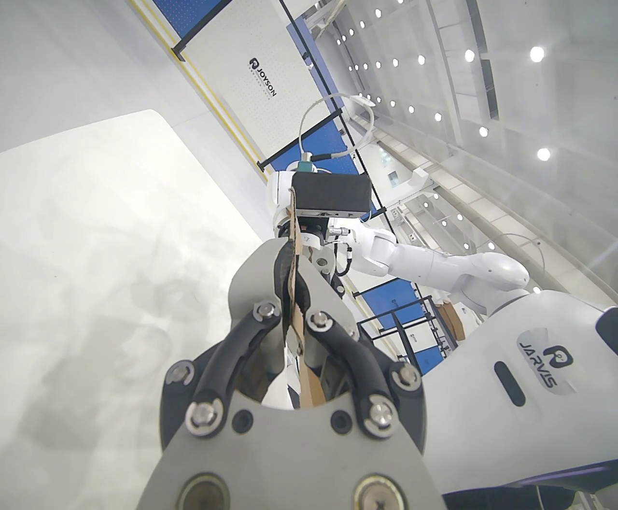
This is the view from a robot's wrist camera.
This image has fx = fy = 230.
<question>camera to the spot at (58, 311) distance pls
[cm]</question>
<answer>22 cm</answer>
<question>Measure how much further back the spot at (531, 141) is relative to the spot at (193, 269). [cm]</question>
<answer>283 cm</answer>
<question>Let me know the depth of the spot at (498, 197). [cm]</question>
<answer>437 cm</answer>
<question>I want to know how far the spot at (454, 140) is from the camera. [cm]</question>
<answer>481 cm</answer>
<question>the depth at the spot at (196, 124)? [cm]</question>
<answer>206 cm</answer>
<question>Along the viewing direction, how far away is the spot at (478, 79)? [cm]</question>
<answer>351 cm</answer>
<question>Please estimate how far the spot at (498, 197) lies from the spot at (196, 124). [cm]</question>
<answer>543 cm</answer>
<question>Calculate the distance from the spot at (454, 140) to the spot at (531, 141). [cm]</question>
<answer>174 cm</answer>
